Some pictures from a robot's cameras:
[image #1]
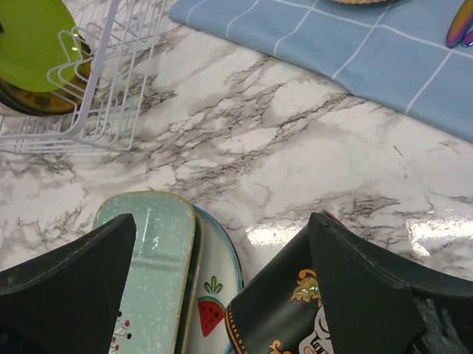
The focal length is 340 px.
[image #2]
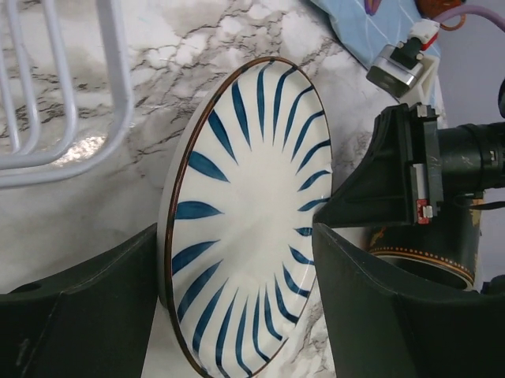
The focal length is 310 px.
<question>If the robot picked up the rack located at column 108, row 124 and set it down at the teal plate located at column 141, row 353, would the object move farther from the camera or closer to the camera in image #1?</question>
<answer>closer</answer>
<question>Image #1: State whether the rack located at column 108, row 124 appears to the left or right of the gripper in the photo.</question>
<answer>left</answer>
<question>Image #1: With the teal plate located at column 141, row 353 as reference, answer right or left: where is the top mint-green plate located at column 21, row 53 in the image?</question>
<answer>left</answer>
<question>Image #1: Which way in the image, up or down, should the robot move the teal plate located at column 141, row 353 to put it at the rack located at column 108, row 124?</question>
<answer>up</answer>
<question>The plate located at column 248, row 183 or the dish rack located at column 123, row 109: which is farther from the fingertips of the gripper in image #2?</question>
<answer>dish rack</answer>
